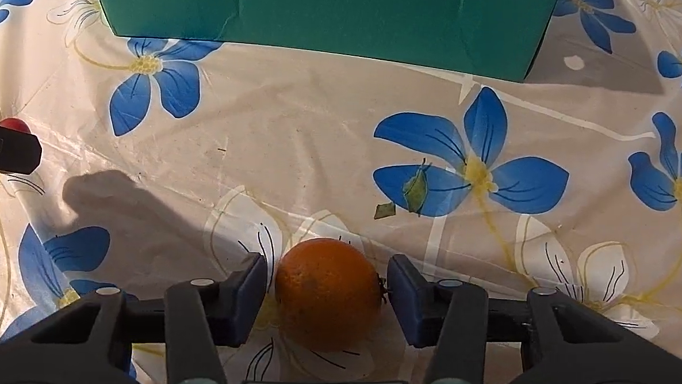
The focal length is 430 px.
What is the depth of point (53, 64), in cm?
25.6
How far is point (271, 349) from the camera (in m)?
0.158
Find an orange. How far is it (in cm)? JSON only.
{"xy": [327, 295], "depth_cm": 12.3}
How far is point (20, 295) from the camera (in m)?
0.164
